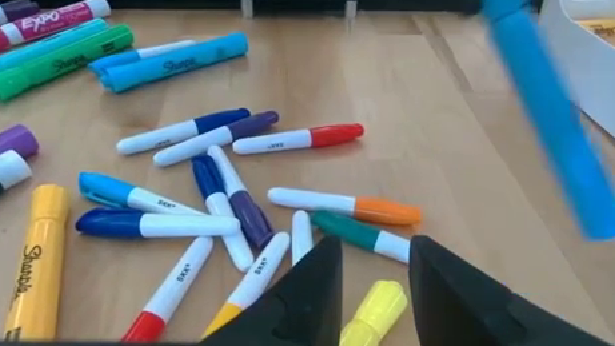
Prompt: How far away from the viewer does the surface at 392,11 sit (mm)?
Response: 487mm.

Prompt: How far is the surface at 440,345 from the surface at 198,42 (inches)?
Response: 13.6in.

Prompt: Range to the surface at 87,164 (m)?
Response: 0.277m.

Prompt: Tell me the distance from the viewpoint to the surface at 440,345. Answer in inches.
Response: 3.2in.

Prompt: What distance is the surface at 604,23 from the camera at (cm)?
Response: 38.6cm.

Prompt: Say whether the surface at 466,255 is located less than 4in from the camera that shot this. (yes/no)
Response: No.

